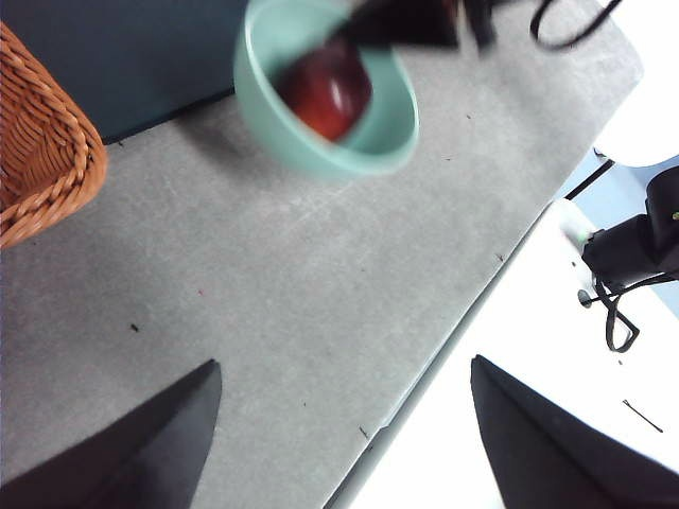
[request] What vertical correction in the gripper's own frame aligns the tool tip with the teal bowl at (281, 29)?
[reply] Up: 99 mm.
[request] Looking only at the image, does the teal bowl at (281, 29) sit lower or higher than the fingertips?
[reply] Higher.
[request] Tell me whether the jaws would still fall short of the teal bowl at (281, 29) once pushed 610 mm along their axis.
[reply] No.
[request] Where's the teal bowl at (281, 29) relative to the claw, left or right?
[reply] left
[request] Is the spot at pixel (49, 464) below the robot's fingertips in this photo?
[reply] Yes.
